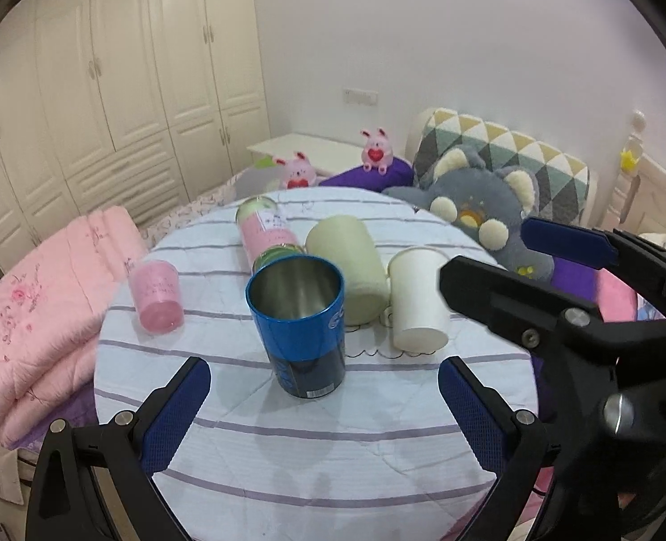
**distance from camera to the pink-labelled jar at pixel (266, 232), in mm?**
~310 millimeters.

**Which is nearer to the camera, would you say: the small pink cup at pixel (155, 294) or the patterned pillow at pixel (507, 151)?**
The small pink cup.

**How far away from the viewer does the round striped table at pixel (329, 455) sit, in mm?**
~184 millimeters.

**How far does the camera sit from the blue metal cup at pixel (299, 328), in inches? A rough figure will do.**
~6 inches.

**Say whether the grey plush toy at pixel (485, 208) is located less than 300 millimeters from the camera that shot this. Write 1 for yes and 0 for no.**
0

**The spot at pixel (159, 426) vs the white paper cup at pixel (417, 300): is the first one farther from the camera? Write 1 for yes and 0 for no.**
0

